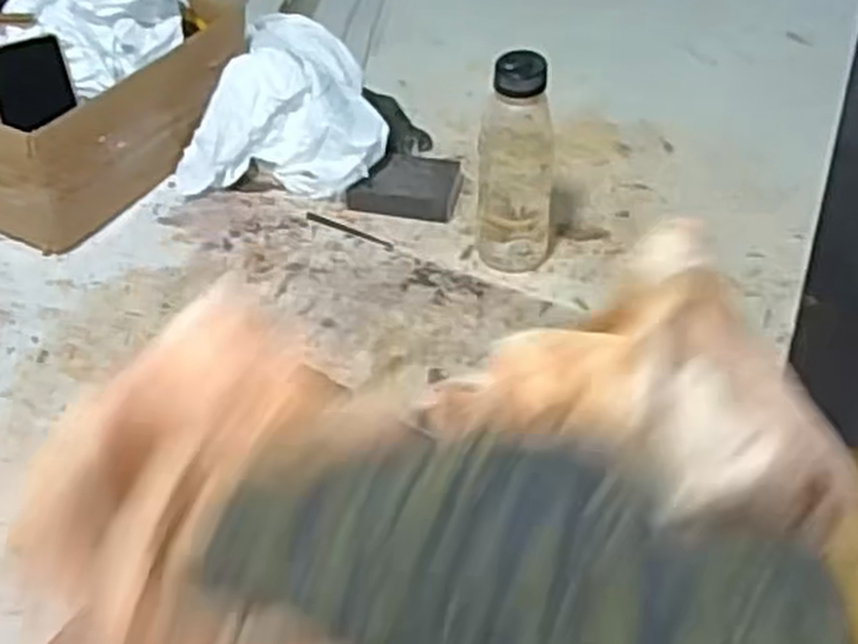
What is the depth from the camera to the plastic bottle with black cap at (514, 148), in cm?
76.7
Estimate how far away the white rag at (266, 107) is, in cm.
95.2
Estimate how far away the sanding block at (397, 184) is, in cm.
89.5
